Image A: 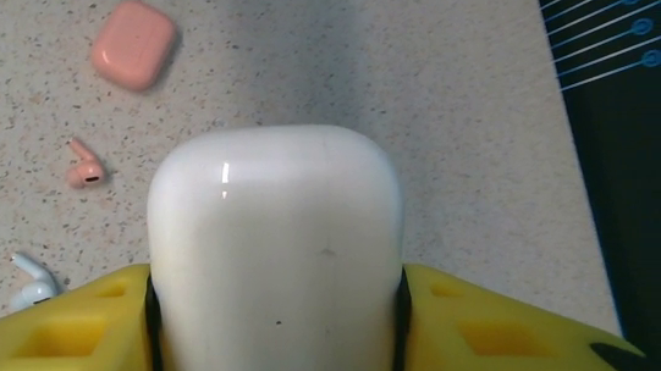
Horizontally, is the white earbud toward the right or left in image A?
Left
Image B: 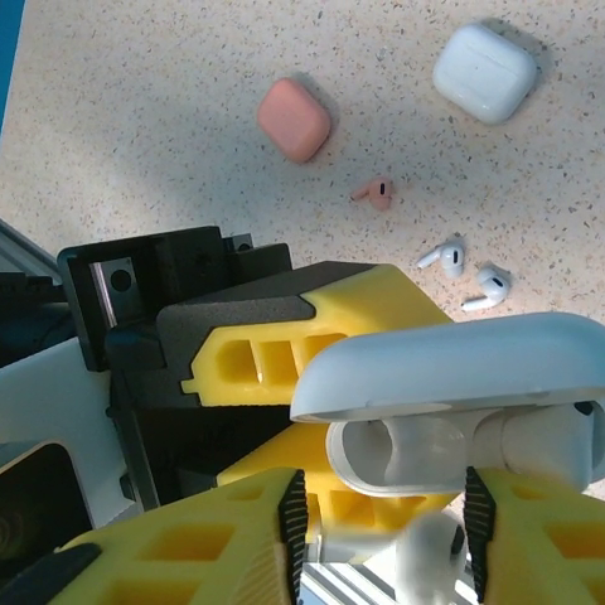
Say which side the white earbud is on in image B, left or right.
Right
